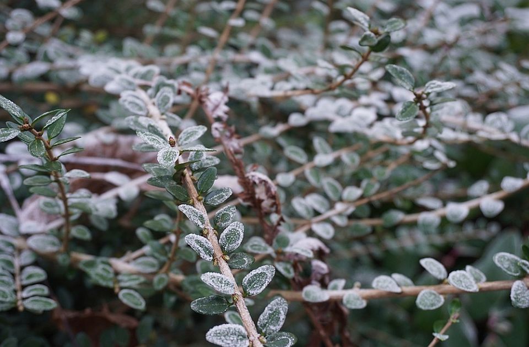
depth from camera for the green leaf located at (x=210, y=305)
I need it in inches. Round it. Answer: 9
